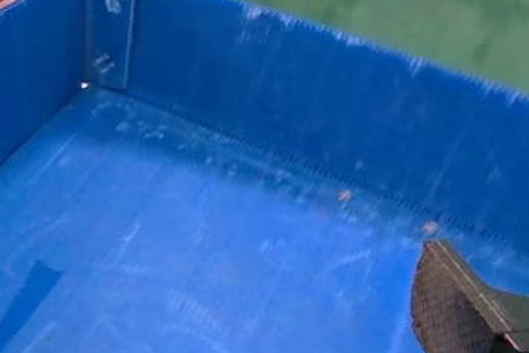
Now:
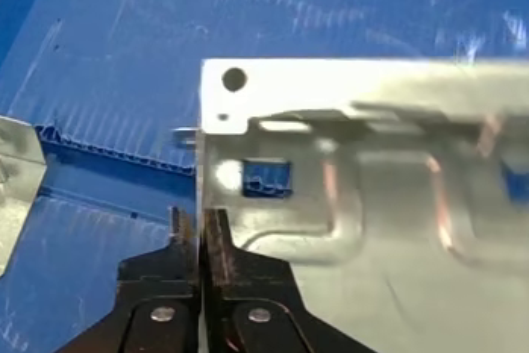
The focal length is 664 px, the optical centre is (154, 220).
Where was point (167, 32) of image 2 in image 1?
[124, 345]
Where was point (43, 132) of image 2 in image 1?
out of view
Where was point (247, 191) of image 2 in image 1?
out of view
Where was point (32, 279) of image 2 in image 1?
out of view
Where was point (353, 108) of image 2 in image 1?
out of view
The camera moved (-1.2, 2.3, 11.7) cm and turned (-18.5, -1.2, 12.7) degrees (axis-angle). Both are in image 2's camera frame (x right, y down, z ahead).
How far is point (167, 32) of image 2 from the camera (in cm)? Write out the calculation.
Match in image 1: (124, 345)
Lens distortion: small
Without the rotation = (124, 345) rotated by (18.5, 1.2, -12.7) degrees = (142, 132)
Disparity in y = 132 - 32 = 100 px
Pixels from centre = 132 - 220 = -88 px
Depth = (focal length * move down - pixels from centre * move ahead) / disparity = (664 * 2.3 - (-88) * 11.7) / 100 = (1527.2 - (-1029.6)) / 100 = 2556.8 / 100 = 25.6 cm
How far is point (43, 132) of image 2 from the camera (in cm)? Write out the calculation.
Match in image 1: out of view, so can't triangulate
Depth by eye ≈ 22.9 cm
